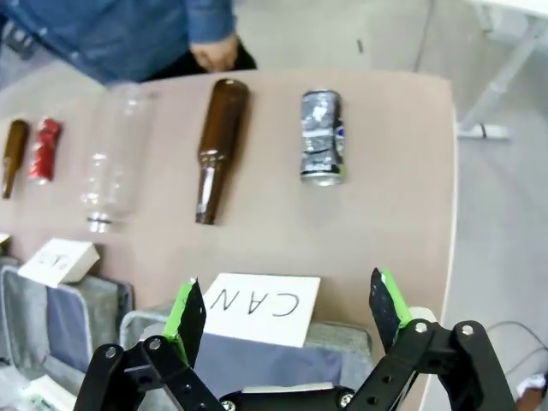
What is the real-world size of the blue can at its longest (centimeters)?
11.7
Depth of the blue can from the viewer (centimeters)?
34.8
